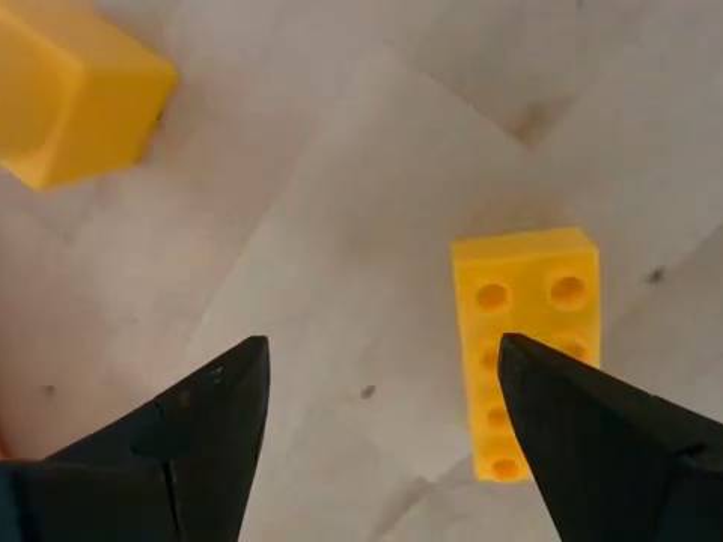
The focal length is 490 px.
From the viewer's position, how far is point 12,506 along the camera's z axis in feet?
0.11

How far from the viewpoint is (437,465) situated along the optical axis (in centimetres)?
15.5

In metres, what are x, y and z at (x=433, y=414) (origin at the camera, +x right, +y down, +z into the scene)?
(0.021, 0.044, 0.149)

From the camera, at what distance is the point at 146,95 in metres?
0.12

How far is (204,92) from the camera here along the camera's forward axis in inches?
4.90

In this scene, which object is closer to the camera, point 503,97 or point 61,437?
point 503,97

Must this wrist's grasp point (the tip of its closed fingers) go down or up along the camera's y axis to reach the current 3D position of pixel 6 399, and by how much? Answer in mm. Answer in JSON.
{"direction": "down", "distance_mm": 27}

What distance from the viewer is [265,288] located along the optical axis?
142 millimetres

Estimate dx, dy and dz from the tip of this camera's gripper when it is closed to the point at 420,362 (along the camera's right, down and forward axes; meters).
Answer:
(0.012, 0.006, 0.033)

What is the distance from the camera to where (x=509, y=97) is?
116 millimetres

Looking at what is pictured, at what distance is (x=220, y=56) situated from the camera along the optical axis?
121mm

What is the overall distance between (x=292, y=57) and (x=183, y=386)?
0.274 ft

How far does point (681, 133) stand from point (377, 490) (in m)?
0.13

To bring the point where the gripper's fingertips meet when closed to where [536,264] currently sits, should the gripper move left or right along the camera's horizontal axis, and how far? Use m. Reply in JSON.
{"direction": "right", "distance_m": 0.033}

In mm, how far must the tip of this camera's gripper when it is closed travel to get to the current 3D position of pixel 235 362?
36

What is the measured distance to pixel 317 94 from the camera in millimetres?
121

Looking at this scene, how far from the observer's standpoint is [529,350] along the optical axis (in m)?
0.10

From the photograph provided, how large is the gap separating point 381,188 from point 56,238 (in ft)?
0.33

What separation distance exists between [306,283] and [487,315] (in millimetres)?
52

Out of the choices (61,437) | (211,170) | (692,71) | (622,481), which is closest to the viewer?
(622,481)

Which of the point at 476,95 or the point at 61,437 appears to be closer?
the point at 476,95

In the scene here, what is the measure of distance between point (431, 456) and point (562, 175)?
3.63 inches

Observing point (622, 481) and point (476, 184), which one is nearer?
point (622, 481)

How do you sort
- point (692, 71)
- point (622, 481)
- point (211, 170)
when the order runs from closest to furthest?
point (622, 481) < point (692, 71) < point (211, 170)

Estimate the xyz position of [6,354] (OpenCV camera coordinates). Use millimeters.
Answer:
(-125, 29, 164)

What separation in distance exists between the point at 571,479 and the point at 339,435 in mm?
89

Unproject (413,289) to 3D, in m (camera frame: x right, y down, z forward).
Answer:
(0.014, 0.005, 0.136)
